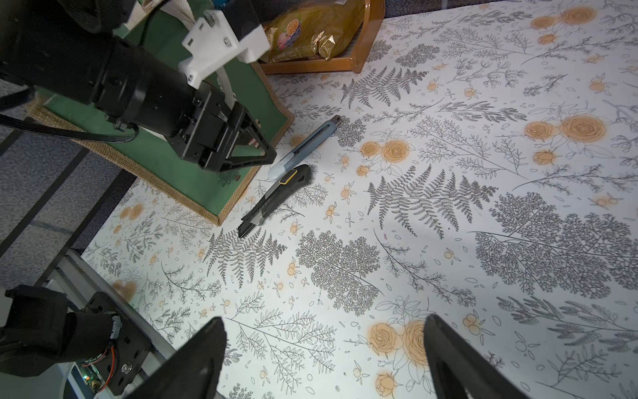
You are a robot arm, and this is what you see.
**Am I, at my fingertips, closer than 20 centimetres to the art knife at (326, 129)?**
No.

